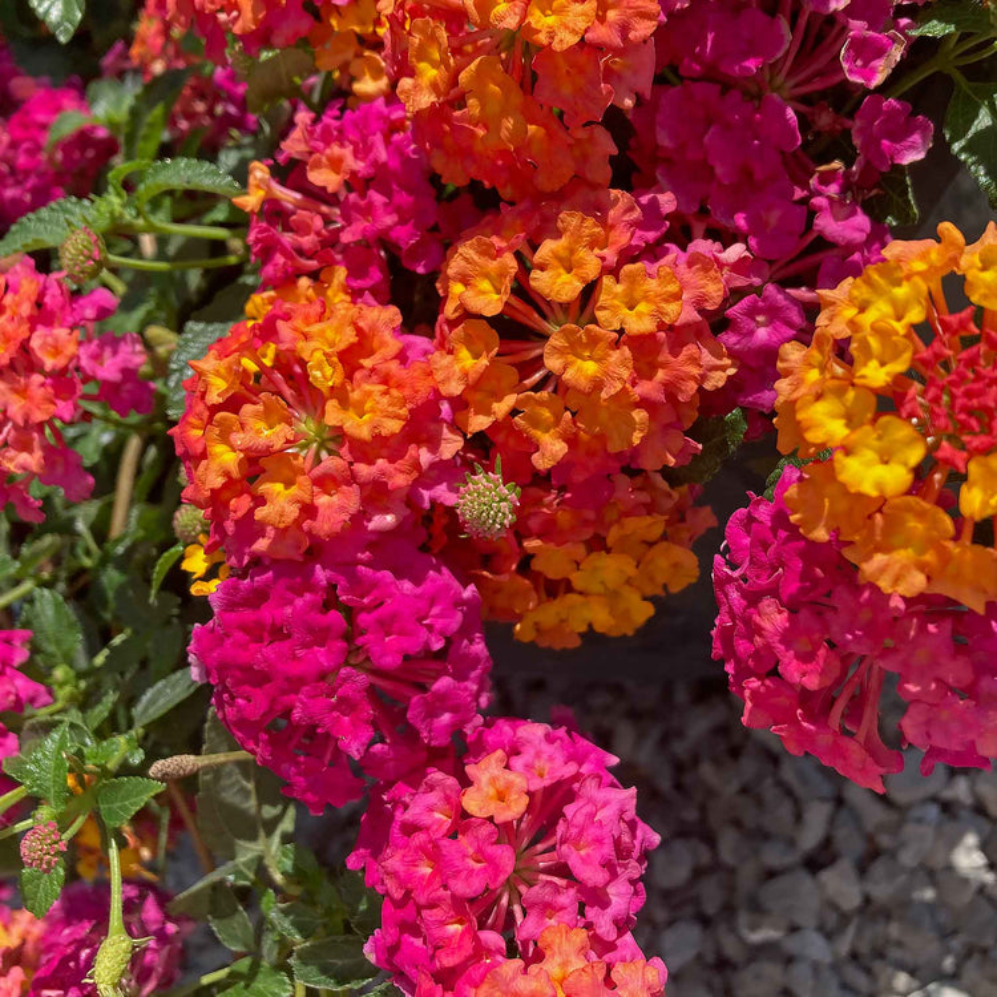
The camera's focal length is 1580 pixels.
**Question:** For this image, determine the depth of the green leaf at (185, 180). [mm] A rough figure will do.
**Answer:** roughly 276 mm

**Question:** Is the green stem at (177, 263) more remote from the camera than the pink flower cluster at (344, 665)? Reply YES or NO.
**Answer:** YES

**Question:** Let me know the depth of the small stone at (792, 897). [mm] A rough figure will do.
**Answer:** roughly 313 mm

**Question:** how far away is the small stone at (792, 897) from the pink flower cluster at (344, 665)
[mm] A rough figure will do.
**Answer:** roughly 125 mm

**Question:** What distance is the green unopened bud at (487, 504) from the camera at in mm? A rough figure will do.
**Answer:** roughly 238 mm

**Question:** What depth does the camera see the spot at pixel (539, 79) at in mm? A rough figure will do.
**Answer:** roughly 228 mm

